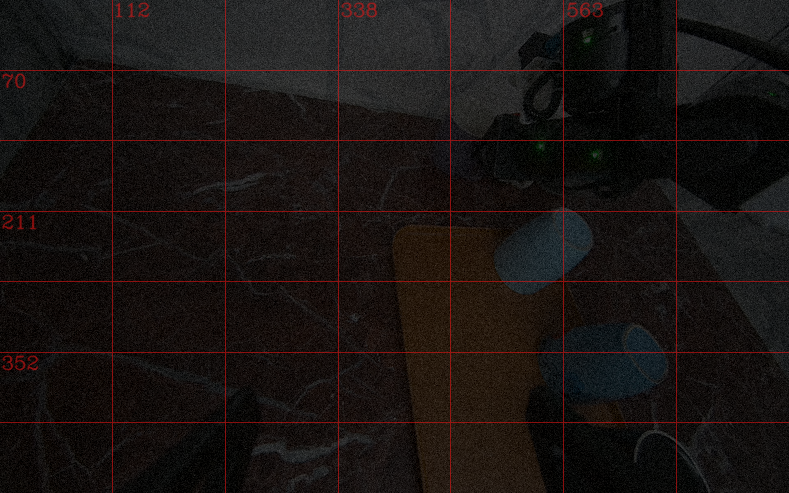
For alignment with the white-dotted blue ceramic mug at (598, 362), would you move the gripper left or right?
Right
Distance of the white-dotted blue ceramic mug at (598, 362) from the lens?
28.7 cm
